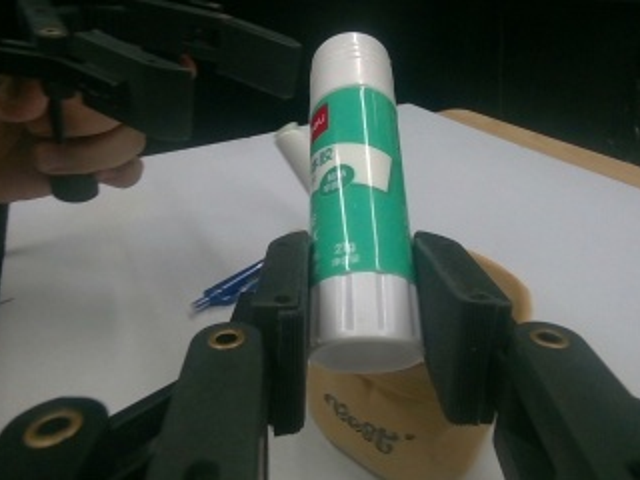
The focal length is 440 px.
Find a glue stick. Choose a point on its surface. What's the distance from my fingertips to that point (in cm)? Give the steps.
Where the fingertips would meet: pixel (349, 265), depth ≈ 11.2 cm
Glue stick: pixel (365, 325), depth ≈ 8.3 cm
Forward = object depth − fingertip depth = 8.3 − 11.2 = -2.9 cm
Right of the fingertips ≈ 0.1 cm
Down from the fingertips ≈ 1.0 cm
Straight-line distance = √(forward² + right² + down²) = √((-2.9)² + 0.1² + 1.0²) = 3.1 cm
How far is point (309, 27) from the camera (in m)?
1.123
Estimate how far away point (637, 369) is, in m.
0.220
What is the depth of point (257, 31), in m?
0.191
